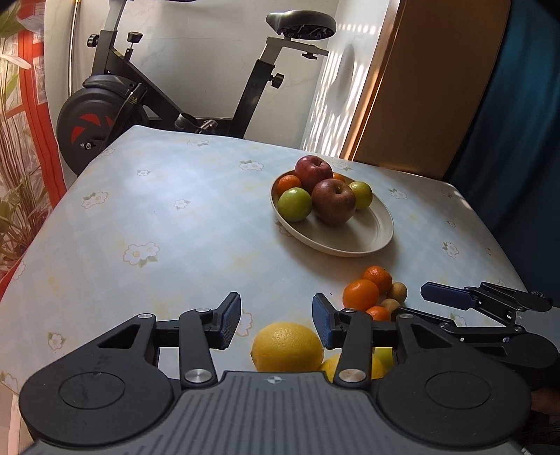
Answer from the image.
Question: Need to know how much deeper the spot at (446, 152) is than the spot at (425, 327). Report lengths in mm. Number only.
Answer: 505

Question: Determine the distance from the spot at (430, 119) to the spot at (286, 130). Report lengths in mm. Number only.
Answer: 751

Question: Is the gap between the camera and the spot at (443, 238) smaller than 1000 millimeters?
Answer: Yes

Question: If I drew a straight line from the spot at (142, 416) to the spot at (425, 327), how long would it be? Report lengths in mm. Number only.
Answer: 95

